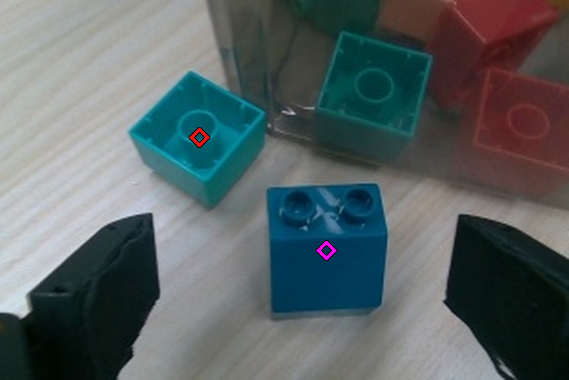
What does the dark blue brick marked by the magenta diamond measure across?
~31 millimeters
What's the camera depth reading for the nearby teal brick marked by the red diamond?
~136 millimeters
